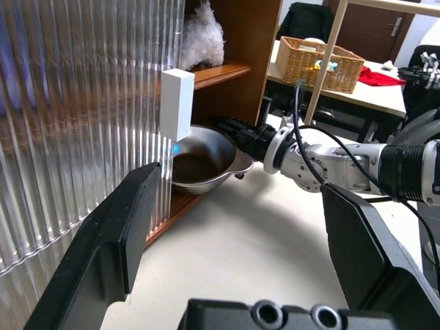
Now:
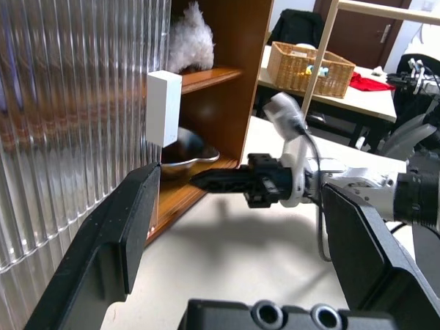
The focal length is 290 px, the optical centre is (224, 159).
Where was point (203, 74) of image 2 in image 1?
[214, 70]
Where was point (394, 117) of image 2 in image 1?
[403, 112]
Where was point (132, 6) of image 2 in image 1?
[148, 8]
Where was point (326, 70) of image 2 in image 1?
[335, 64]
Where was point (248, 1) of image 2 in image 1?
out of view
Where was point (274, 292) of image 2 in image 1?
[282, 282]
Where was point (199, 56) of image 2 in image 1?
[210, 53]
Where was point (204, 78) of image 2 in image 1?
[215, 74]
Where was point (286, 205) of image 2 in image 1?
moved
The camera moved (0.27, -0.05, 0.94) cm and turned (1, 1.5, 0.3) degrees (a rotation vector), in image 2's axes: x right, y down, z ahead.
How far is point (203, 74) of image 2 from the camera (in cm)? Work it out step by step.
In image 1: (214, 70)
Lens distortion: small
Without the rotation = (214, 70) rotated by (-1, -1.5, -0.3) degrees = (206, 75)
Parallax in x = 206 − 203 = 3 px, too small to triangulate
Estimated depth ≈ 33.0 cm
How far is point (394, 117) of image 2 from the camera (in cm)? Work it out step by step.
In image 1: (403, 112)
Lens distortion: small
Without the rotation = (403, 112) rotated by (-1, -1.5, -0.3) degrees = (392, 117)
Parallax in x = 392 − 394 = -2 px, too small to triangulate
Estimated depth ≈ 98.9 cm
